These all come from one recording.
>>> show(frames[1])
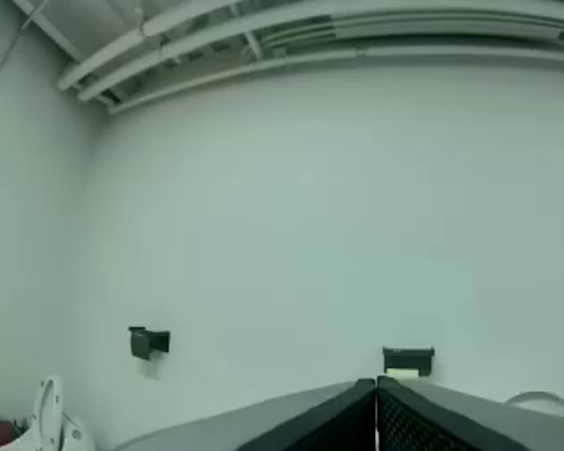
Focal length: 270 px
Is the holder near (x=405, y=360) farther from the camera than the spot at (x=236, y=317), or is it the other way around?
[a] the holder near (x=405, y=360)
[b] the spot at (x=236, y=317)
[b] the spot at (x=236, y=317)
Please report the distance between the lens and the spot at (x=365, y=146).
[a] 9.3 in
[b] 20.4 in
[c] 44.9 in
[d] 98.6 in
[c] 44.9 in
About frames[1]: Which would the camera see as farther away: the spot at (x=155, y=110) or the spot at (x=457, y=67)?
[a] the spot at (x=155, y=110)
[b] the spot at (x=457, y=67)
[a] the spot at (x=155, y=110)
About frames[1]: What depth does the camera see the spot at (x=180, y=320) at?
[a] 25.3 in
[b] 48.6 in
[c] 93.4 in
[b] 48.6 in
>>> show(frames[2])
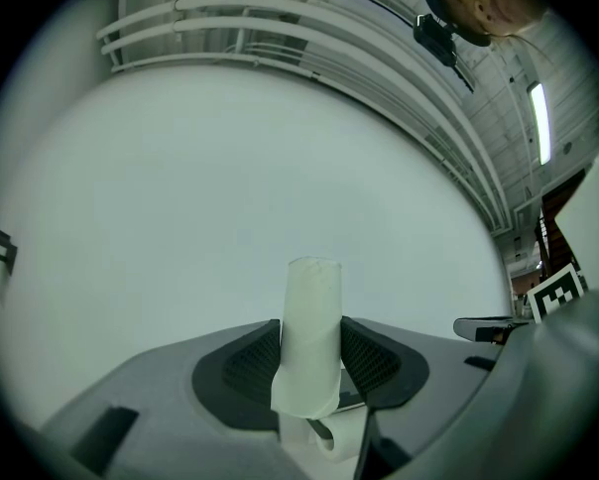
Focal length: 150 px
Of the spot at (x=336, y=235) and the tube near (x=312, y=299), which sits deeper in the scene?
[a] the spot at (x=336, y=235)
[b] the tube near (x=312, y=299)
[a] the spot at (x=336, y=235)
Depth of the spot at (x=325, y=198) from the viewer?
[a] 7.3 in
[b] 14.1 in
[b] 14.1 in
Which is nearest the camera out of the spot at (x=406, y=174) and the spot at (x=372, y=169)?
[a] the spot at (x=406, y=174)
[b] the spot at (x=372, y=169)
[b] the spot at (x=372, y=169)
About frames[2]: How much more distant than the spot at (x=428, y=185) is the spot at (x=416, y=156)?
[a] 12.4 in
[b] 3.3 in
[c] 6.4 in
[c] 6.4 in
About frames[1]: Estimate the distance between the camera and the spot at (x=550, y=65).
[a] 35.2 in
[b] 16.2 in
[a] 35.2 in
